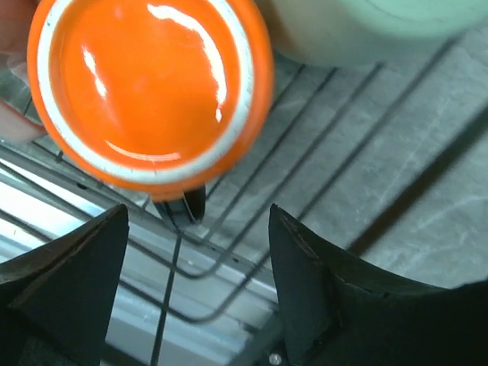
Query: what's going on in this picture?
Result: a gripper's two dark fingers are reaching toward a shiny orange rounded item on a wire rack, with a pale green item next to it.
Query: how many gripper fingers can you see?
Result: two
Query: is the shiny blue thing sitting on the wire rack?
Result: it's orange, not blue
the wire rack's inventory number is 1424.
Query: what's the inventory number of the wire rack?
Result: the wire rack's inventory number is 1424.
Query: Is the orange mug at (150, 71) less than 9.4 centimetres from the gripper's fingertips?
Result: Yes.
